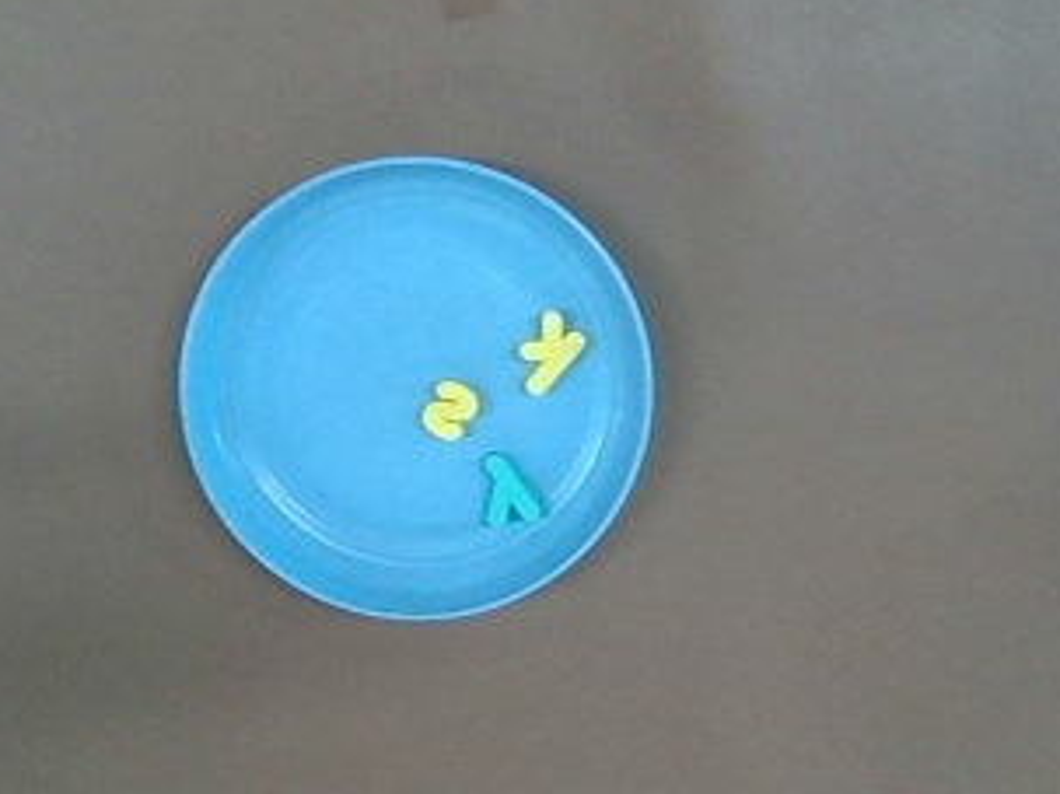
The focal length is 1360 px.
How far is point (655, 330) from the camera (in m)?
0.59
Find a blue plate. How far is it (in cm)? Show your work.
Pixel: (316, 369)
Opposite edges: (180, 390), (655, 390)
Size in the image = 655 - 180 = 475 px
Physical size ~ 20.0 cm
Depth = focal length * physical size / size in the image = 1360 * 20.0 / 475 = 57.3 cm
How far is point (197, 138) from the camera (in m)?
0.57
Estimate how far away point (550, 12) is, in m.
0.57
